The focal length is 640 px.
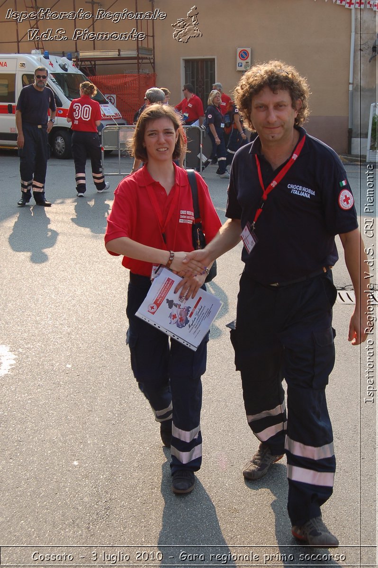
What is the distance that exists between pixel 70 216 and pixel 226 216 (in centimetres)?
712

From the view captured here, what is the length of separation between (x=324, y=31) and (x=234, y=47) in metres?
2.78

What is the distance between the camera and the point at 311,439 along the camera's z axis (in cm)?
287

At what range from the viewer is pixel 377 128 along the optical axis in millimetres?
16375

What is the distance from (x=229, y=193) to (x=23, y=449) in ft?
6.15

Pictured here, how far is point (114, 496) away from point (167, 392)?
2.04ft

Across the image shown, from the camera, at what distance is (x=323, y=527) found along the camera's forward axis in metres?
2.85

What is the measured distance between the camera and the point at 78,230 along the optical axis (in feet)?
30.0

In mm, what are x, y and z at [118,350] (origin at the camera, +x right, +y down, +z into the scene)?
(-562, 535, 5078)

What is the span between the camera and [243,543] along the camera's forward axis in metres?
2.89

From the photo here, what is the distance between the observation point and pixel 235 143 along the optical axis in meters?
14.7

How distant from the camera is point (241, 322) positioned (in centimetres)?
314

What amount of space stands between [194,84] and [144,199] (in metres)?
18.9

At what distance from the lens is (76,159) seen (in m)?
11.4

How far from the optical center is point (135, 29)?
68.9 feet

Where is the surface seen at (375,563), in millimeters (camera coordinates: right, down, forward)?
(812, 1219, 2771)

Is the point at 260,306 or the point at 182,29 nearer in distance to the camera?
the point at 260,306

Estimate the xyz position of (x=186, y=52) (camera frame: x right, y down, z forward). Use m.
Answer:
(-0.08, -7.51, 20.64)

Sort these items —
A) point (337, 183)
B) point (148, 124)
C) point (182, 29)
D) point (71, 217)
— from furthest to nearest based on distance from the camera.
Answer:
point (182, 29) → point (71, 217) → point (148, 124) → point (337, 183)

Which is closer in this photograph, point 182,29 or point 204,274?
point 204,274

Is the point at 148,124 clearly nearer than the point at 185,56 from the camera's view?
Yes

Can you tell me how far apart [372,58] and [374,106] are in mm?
2325

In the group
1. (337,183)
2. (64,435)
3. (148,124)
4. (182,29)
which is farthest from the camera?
(182,29)
